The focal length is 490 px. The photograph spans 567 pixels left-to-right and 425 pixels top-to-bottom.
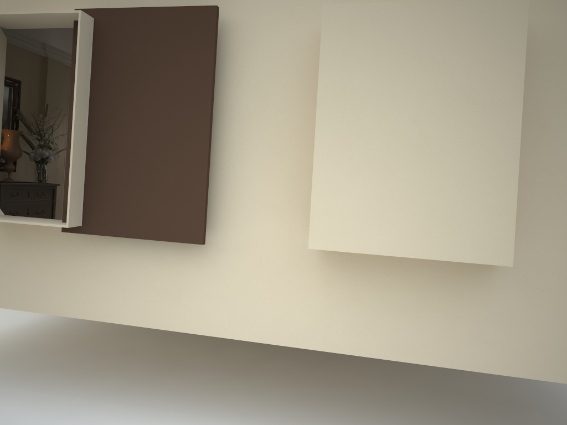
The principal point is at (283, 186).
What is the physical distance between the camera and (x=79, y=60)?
307 centimetres

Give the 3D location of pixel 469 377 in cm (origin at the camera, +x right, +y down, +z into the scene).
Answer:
(176, 181, 462)

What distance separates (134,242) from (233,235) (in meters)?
0.69

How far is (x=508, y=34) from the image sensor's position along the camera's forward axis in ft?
8.19

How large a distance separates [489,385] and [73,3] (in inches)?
183

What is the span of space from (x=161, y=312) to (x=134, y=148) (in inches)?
42.7

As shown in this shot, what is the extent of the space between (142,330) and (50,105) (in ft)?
9.23

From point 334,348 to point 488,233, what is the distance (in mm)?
1139

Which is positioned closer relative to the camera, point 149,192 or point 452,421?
point 149,192

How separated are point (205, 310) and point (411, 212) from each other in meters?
1.45

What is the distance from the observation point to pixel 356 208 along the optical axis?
8.72 ft

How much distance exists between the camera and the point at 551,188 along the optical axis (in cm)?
270

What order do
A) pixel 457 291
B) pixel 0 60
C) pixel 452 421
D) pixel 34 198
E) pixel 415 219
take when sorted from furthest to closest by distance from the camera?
pixel 34 198 → pixel 452 421 → pixel 0 60 → pixel 457 291 → pixel 415 219

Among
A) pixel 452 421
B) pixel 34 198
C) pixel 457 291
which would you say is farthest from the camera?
pixel 34 198

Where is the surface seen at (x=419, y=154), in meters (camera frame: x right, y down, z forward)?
(0.72, -0.17, 2.59)

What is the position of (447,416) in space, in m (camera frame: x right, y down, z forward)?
(1.27, 1.78, 3.79)

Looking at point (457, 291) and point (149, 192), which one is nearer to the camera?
point (457, 291)

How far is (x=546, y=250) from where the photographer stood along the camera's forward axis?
270cm

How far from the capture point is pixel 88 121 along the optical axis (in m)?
3.19

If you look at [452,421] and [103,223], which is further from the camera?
[452,421]

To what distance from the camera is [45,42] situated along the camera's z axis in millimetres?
5539

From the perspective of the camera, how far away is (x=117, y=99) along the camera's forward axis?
124 inches

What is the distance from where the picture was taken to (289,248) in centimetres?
302
